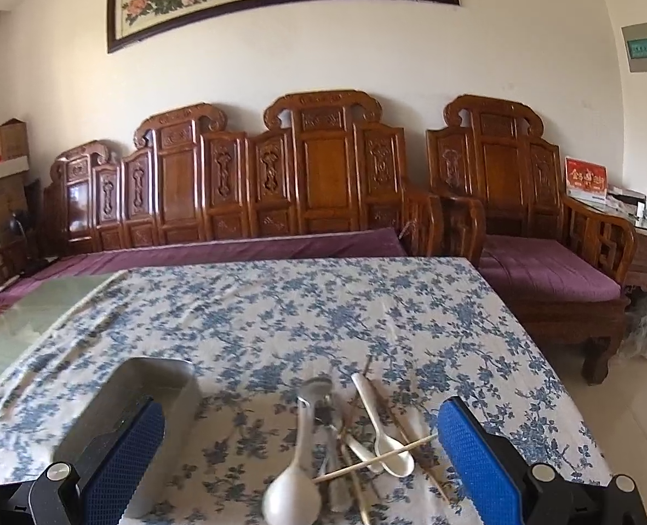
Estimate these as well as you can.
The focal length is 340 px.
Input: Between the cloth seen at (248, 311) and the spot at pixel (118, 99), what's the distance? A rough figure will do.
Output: about 1631 mm
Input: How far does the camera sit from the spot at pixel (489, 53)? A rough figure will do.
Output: about 1265 mm
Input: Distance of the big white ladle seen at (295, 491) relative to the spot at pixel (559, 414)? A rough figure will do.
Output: about 347 mm
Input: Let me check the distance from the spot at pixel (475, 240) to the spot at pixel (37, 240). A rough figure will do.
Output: about 2266 mm
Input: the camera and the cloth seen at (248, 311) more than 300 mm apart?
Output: yep
